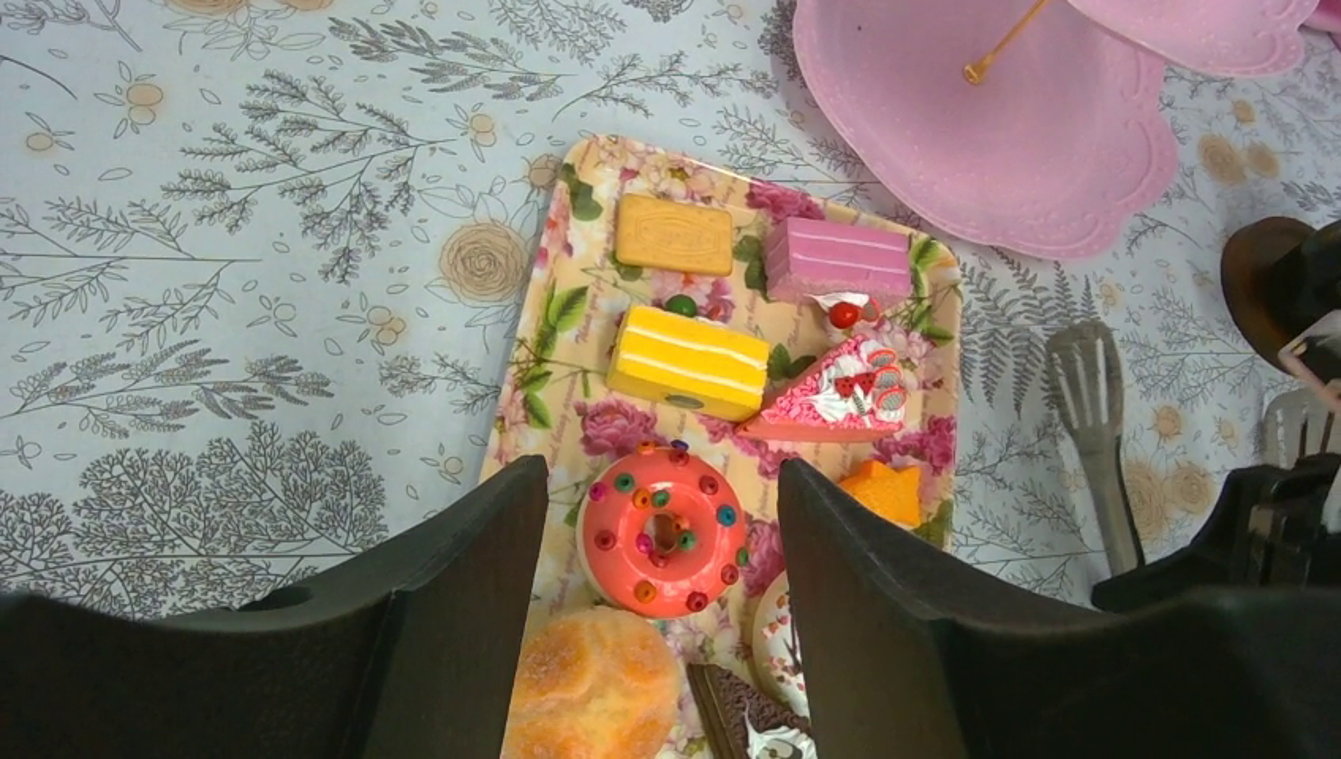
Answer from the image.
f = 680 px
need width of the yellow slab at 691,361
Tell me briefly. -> About 0.039m.
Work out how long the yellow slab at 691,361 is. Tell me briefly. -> It's about 0.066m long.
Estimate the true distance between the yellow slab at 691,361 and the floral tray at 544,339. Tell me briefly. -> Close to 0.067m.
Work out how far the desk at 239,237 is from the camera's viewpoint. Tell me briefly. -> Maybe 0.281m.
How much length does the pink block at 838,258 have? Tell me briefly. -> My estimate is 0.070m.
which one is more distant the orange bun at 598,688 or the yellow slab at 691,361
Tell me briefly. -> I think the yellow slab.
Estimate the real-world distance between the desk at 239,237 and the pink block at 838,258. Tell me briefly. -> Straight line: 0.262m.
